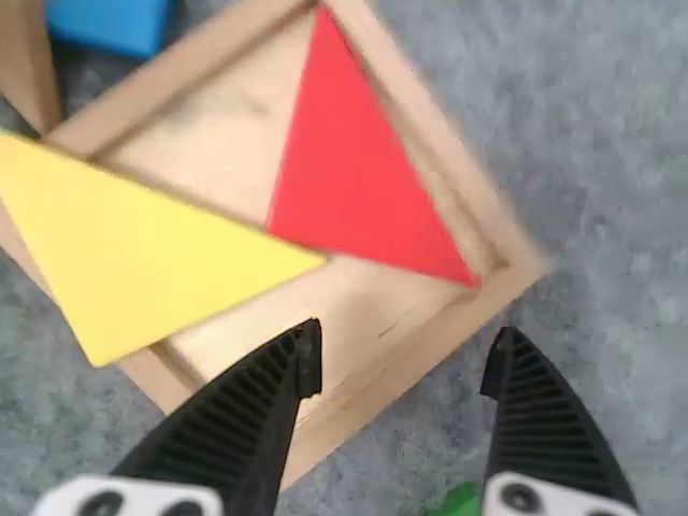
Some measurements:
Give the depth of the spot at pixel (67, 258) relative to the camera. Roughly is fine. 13cm
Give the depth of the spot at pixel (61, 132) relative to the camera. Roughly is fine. 13cm
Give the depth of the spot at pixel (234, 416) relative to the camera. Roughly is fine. 9cm
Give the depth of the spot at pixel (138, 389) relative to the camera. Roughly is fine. 14cm
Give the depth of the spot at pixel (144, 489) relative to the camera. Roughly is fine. 7cm
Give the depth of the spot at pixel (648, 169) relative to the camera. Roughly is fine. 17cm
